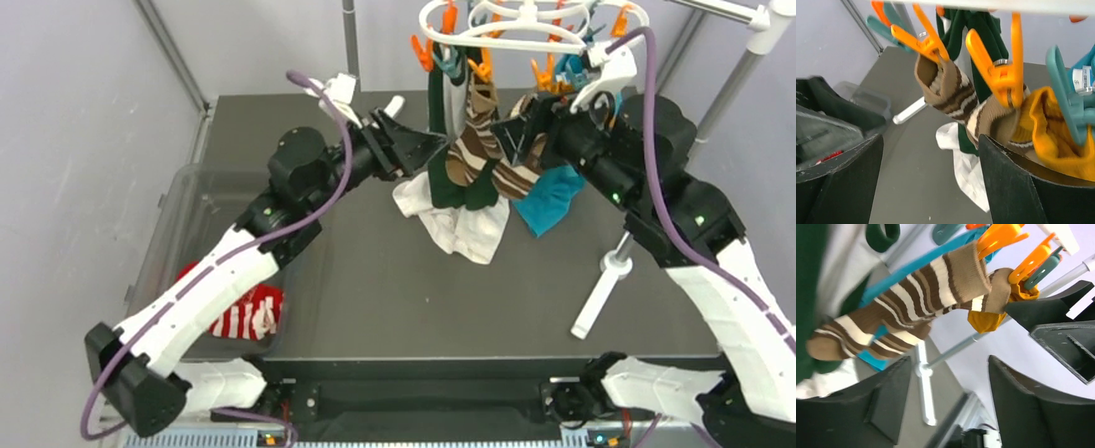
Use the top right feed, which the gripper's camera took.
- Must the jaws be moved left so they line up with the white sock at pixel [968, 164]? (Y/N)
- N.
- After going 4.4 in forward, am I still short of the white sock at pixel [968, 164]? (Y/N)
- Y.
